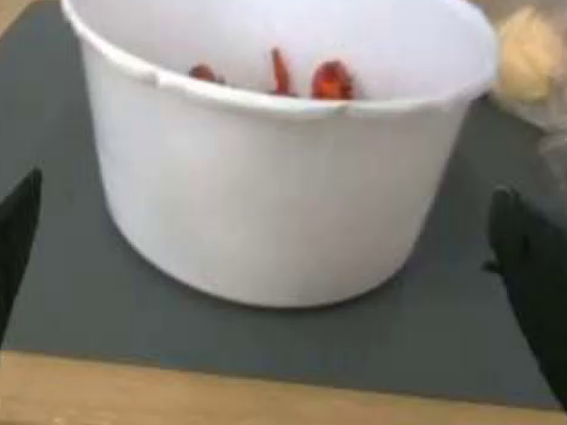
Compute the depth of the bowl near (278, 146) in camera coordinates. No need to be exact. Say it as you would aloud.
Two hundred twenty-nine millimetres.
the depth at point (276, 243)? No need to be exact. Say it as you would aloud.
Two hundred fifty-six millimetres.
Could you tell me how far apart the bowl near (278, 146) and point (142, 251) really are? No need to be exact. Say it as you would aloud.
Ninety-six millimetres.
